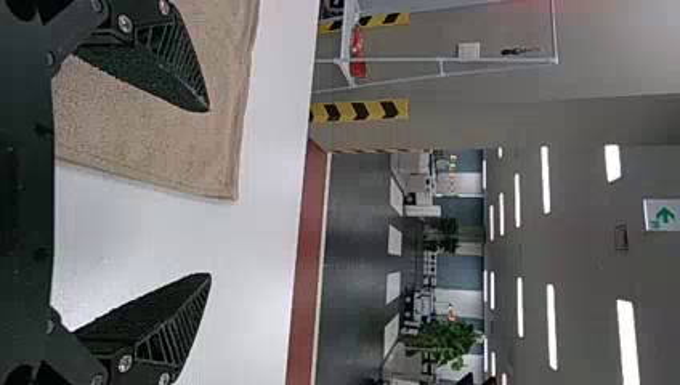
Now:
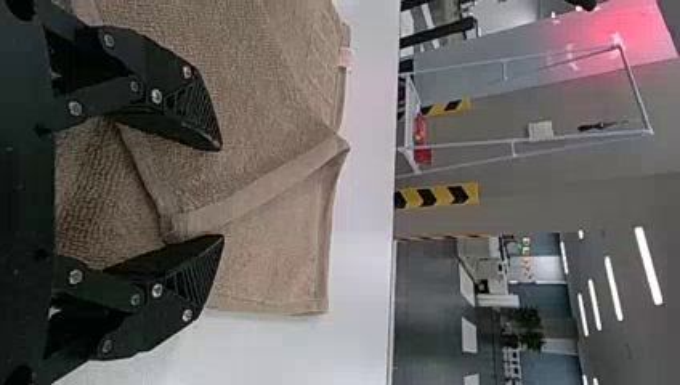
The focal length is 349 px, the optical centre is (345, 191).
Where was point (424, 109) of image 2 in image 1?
[362, 20]
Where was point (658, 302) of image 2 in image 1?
[547, 211]
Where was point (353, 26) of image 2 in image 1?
out of view
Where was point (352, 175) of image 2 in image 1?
[269, 80]
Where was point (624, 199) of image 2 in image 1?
[529, 121]
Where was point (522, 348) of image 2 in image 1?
[439, 251]
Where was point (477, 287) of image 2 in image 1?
[405, 199]
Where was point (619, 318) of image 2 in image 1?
[518, 225]
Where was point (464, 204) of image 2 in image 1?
[394, 119]
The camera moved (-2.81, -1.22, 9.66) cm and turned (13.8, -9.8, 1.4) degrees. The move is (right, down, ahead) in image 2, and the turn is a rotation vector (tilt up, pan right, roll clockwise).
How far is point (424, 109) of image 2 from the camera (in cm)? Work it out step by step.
Same point in image 1: (362, 20)
Lens distortion: small
Corrected for the turn = (362, 20) rotated by (-13.8, 9.8, -1.4) degrees = (416, 112)
Parallax in x = 416 − 424 = -8 px, too small to triangulate
Depth by eye ≈ 240.9 cm
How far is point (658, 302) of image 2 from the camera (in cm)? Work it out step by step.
Same point in image 1: (547, 211)
Lens distortion: small
Corrected for the turn = (547, 211) rotated by (-13.8, 9.8, -1.4) degrees = (651, 300)
Parallax in x = 651 − 658 = -7 px, too small to triangulate
Depth by eye ≈ 475.4 cm
